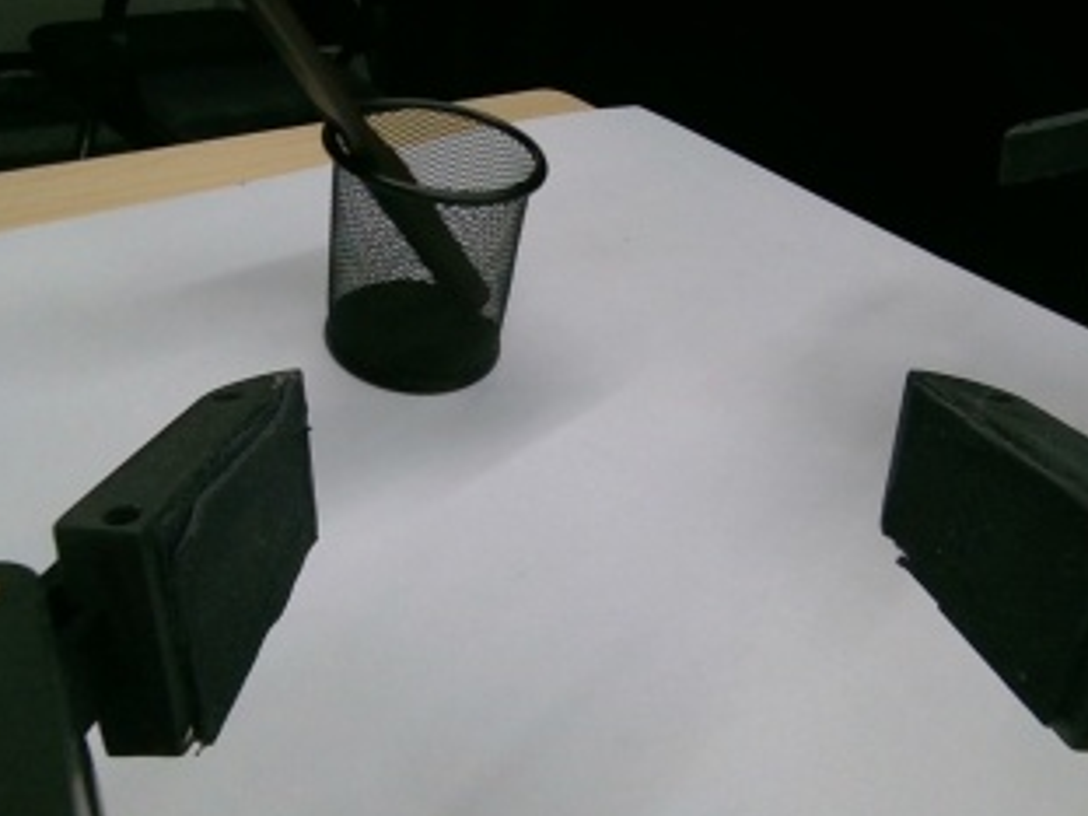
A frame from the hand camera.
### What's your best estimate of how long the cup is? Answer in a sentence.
That's around 12.7 cm.

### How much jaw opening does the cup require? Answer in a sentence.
My estimate is 7.6 cm.

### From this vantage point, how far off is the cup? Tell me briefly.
About 29.5 cm.

